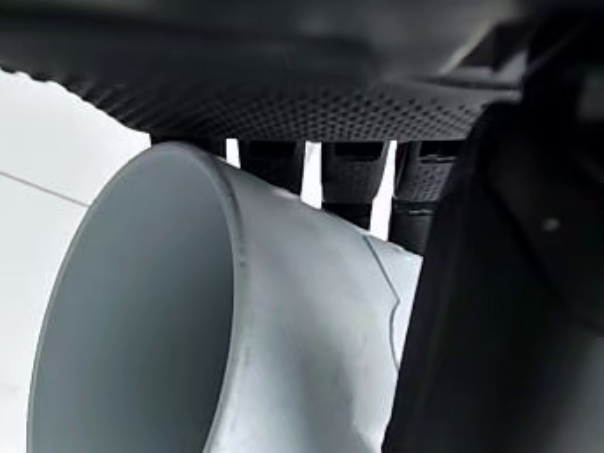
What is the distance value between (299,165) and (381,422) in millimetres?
66

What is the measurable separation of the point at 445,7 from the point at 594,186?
0.020 meters

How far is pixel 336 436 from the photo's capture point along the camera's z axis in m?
0.082

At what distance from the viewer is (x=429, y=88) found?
0.067 m

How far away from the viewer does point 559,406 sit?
0.041 m

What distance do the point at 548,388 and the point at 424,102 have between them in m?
0.044

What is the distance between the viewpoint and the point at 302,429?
3.05 inches

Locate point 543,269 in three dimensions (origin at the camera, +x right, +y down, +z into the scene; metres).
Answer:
(0.019, 0.003, 0.041)

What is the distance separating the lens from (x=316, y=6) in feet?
0.159

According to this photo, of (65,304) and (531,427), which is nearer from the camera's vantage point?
(531,427)

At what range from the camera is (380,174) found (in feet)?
0.426

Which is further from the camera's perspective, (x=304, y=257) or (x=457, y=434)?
(x=304, y=257)

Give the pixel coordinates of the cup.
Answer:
[197,408]

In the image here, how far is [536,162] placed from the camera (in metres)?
0.043

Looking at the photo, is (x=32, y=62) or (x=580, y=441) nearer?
(x=580, y=441)

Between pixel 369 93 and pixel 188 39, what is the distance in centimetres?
2.8

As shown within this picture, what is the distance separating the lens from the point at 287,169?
12.7cm

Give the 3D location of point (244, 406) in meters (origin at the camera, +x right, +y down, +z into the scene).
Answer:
(-0.008, 0.025, 0.070)
